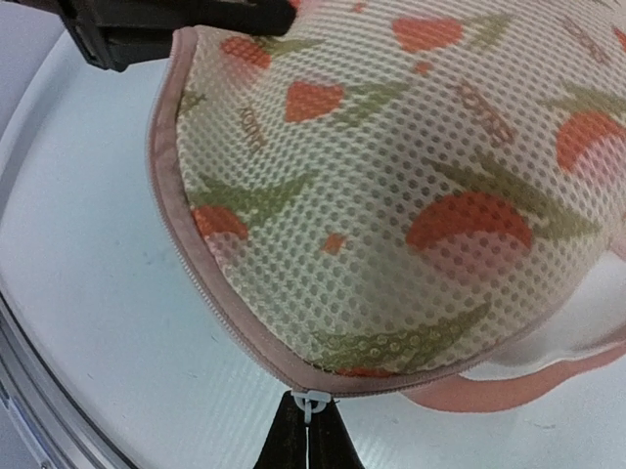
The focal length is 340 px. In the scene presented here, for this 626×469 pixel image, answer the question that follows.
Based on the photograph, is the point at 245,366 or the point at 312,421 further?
the point at 245,366

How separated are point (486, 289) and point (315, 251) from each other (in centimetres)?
4.8

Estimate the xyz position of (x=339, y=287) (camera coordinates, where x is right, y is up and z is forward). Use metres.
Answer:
(0.009, -0.014, 0.088)

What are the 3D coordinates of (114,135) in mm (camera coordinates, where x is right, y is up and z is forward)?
(-168, 88, 254)

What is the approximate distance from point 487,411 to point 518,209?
10.2 cm

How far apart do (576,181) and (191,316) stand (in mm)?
193

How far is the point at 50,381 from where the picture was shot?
21.0 centimetres

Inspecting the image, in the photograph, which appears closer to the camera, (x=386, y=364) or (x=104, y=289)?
(x=386, y=364)

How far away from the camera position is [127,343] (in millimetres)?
196

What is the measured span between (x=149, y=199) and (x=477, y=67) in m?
0.211

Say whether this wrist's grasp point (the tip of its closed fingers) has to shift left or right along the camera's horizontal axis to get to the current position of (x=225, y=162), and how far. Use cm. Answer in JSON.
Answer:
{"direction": "left", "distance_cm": 2.8}

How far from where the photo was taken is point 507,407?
0.398ft

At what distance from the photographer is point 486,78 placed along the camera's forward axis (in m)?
0.087

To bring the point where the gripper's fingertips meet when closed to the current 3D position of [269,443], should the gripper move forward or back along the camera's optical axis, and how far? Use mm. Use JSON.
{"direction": "back", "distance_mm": 28}

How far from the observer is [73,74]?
33.2cm

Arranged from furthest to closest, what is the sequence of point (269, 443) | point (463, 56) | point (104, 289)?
1. point (104, 289)
2. point (463, 56)
3. point (269, 443)

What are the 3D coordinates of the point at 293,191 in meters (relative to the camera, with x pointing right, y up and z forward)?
(-0.004, 0.013, 0.098)

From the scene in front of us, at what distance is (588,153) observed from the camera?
7.5cm

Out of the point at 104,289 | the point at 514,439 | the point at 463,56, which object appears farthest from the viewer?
the point at 104,289

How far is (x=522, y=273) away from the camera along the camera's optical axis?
0.077 meters

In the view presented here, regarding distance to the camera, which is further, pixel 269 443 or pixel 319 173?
pixel 319 173

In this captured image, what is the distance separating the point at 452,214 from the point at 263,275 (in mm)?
55

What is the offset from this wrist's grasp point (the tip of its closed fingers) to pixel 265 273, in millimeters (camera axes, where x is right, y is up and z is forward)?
(-12, 40, 1)

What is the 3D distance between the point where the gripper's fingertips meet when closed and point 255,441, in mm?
88

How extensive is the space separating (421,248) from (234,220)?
5.6 cm

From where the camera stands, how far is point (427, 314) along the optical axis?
0.269ft

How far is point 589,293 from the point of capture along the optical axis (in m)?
0.117
